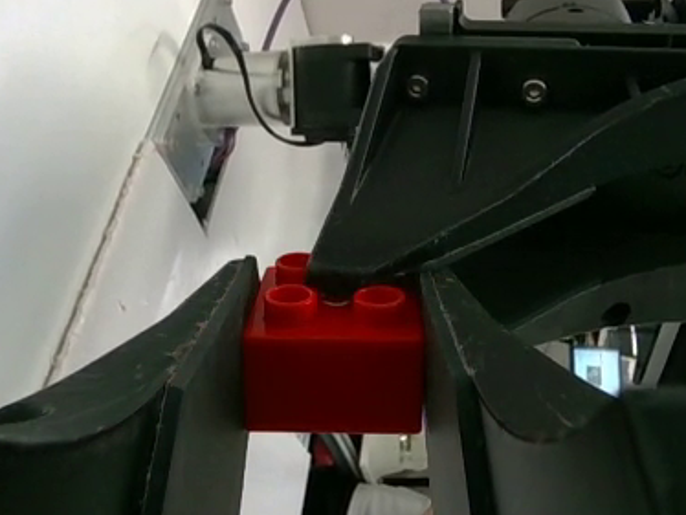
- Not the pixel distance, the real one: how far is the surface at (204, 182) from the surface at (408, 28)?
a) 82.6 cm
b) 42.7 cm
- b) 42.7 cm
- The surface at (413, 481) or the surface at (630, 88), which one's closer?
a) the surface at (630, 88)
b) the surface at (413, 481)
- a) the surface at (630, 88)
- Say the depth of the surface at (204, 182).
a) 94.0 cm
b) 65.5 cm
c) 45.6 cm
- b) 65.5 cm
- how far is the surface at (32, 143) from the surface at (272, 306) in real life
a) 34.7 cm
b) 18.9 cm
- a) 34.7 cm
